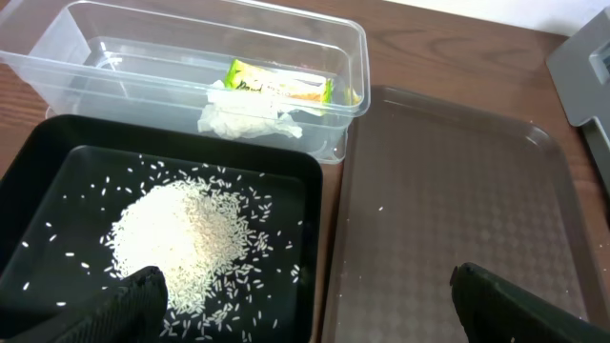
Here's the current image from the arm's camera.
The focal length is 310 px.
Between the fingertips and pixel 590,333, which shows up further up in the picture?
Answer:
The fingertips.
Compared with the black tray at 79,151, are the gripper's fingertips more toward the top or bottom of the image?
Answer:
Bottom.
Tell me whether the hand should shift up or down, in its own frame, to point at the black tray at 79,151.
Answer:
Down.
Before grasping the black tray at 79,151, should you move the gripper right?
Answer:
No.
